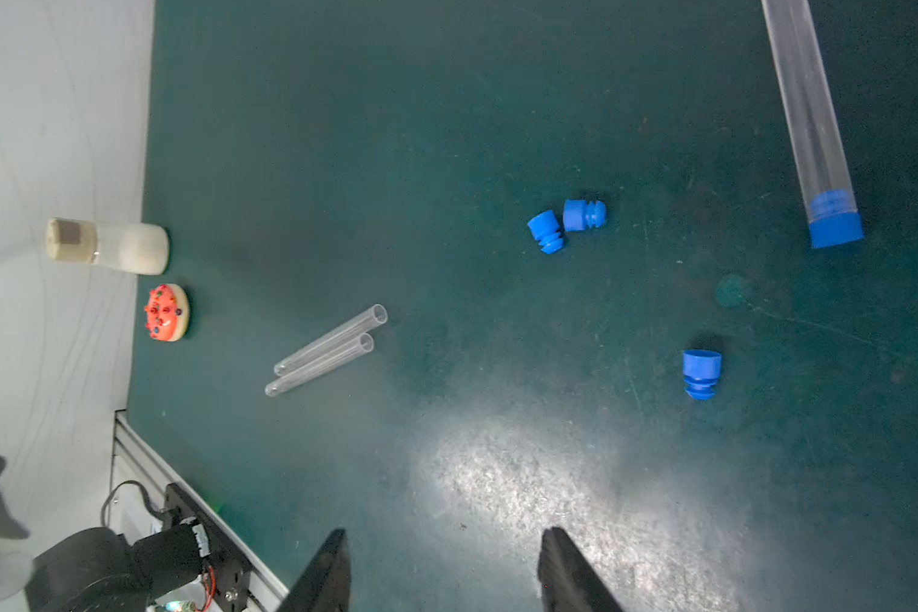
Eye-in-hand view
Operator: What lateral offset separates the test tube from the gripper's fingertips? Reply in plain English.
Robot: Something like 16.1 centimeters right.
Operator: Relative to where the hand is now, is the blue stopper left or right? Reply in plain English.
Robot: My answer: right.
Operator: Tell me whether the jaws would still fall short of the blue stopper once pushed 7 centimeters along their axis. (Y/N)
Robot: Y
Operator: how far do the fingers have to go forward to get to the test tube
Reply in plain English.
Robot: 14.5 centimeters in the pointing direction.
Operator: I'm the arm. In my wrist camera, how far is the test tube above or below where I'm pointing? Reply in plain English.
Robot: I'd say 9.2 centimeters up.
